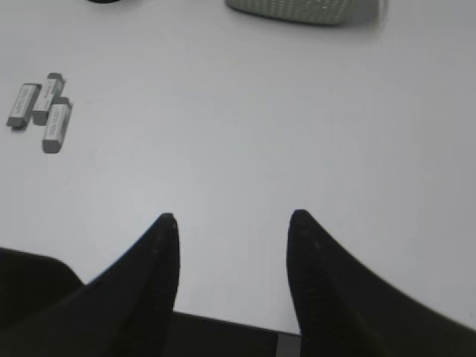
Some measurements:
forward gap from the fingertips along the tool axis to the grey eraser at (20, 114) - 27.5 cm
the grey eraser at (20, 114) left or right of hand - Left
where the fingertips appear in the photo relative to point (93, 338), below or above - Above
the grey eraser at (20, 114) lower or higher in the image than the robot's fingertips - Higher
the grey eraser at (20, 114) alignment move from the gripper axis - 21.8 cm to the left, 3.8 cm down
